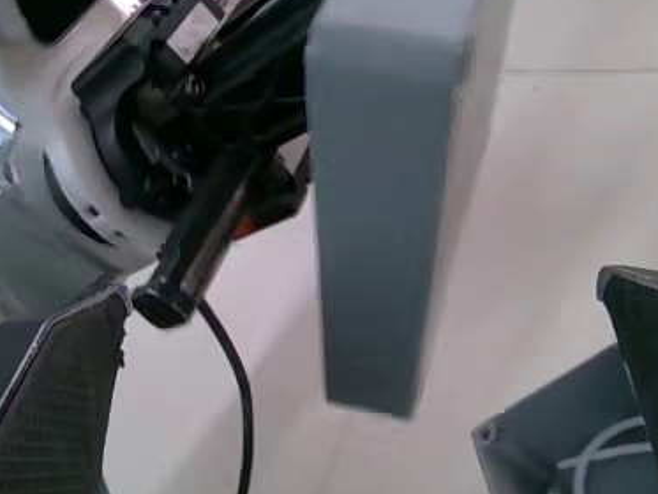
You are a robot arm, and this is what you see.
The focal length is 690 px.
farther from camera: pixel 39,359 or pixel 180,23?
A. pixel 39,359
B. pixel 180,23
B
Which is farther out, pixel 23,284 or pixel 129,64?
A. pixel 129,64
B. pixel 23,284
B
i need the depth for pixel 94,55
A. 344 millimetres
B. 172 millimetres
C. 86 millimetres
B
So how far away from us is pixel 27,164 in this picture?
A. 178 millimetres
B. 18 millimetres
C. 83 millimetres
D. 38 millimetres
A
